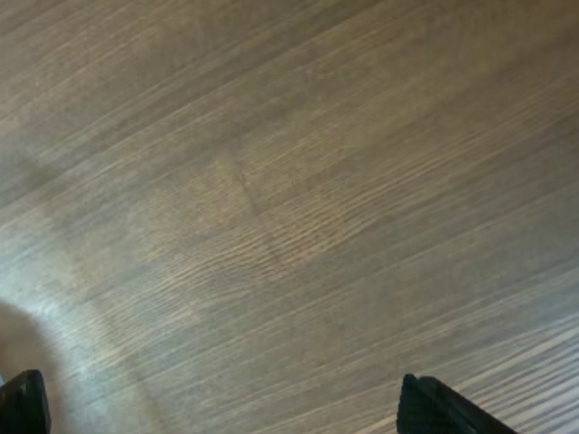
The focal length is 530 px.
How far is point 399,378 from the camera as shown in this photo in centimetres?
37.2

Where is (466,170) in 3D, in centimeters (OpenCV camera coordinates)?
(12.1, -3.3, 37.4)

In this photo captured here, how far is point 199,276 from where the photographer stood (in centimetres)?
38.7

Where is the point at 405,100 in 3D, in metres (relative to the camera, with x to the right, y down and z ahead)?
(0.082, -0.083, 0.380)

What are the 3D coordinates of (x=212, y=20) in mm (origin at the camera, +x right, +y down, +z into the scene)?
(-60, -152, 396)

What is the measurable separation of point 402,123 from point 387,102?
1.8 centimetres

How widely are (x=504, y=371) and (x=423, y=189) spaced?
133mm

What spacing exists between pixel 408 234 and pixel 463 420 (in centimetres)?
30.5

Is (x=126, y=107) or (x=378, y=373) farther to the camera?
(x=126, y=107)

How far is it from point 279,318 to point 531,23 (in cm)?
27.1

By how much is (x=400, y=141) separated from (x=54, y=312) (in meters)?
0.29

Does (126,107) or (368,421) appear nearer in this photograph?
(368,421)

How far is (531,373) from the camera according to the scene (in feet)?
1.20

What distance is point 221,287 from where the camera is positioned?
38.5 centimetres

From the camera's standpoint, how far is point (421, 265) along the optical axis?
374mm

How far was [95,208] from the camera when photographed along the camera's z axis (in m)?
0.40

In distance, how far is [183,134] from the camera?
0.39 meters

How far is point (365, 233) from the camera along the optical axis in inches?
14.88

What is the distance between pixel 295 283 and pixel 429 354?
0.10m

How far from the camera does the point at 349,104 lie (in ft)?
1.26
